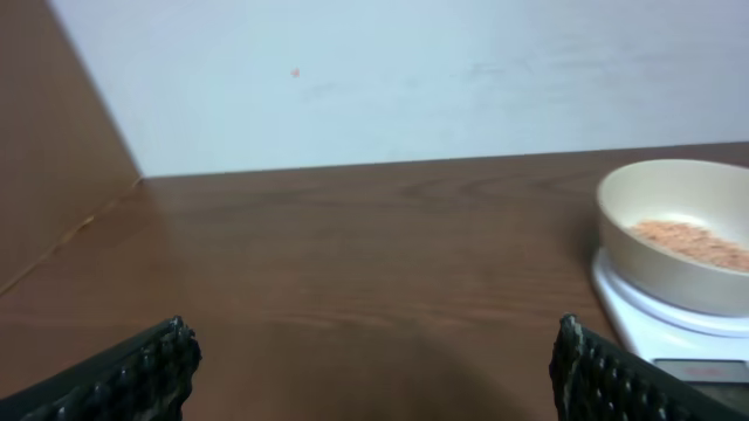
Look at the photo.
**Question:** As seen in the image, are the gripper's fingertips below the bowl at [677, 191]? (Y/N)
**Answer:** Y.

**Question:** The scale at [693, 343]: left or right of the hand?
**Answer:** right

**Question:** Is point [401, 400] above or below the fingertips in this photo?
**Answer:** Below.

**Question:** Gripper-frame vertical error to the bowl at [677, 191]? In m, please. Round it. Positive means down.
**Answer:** 0.08

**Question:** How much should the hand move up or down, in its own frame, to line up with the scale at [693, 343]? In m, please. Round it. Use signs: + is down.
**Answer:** 0.15

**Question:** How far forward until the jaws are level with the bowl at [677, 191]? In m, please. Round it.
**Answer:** 0.28

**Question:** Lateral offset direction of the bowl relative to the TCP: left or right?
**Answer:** right

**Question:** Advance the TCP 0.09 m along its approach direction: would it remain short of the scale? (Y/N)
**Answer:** Y.

